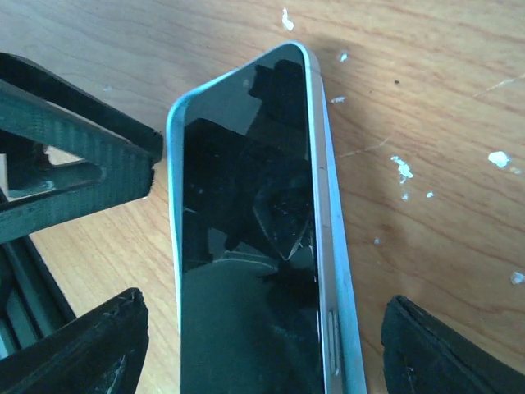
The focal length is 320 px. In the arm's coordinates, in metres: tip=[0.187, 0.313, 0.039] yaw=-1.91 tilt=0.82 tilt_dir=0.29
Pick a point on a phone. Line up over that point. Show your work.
Phone: at (263, 282)
Going straight down, the gripper lands at: (278, 301)
Gap right in the image ≈ -0.006 m
Gap up in the image ≈ 0.005 m
Image right, in the arm's axes = (cos(yaw), sin(yaw)) = (cos(-1.91), sin(-1.91)) = (-0.333, -0.943)
Image up, in the arm's axes = (-sin(yaw), cos(yaw)) = (0.943, -0.333)
Move = gap right * image right + gap up * image up = -0.006 * (-0.333, -0.943) + 0.005 * (0.943, -0.333) = (0.007, 0.004) m
Target = tip + move = (0.187, 0.313) + (0.007, 0.004) = (0.194, 0.317) m
Length of the move = sqrt(0.007^2 + 0.004^2) = 0.008 m
Lined up to begin with (within 0.02 m)? 0.008 < 0.02, so yes
